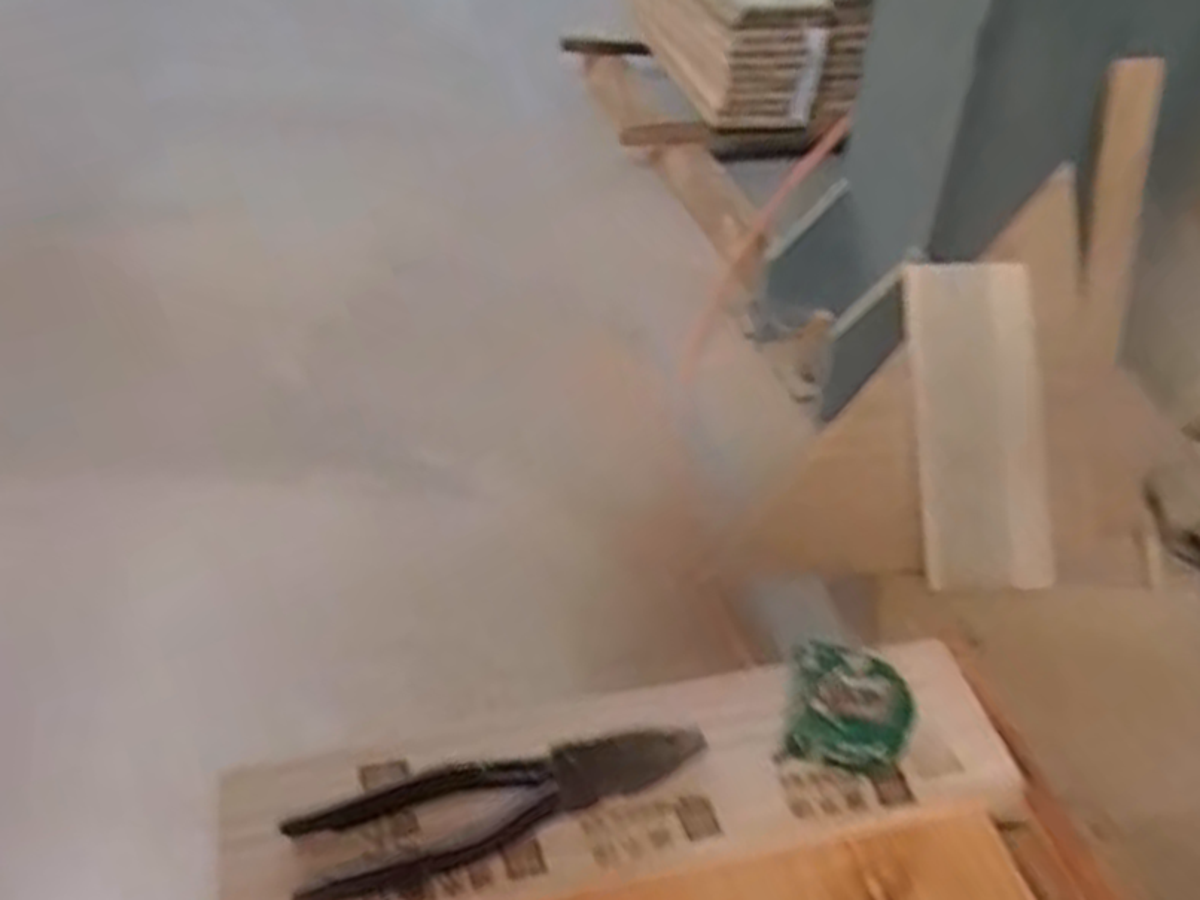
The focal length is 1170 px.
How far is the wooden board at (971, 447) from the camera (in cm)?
134.4
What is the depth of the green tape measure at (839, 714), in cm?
55.6
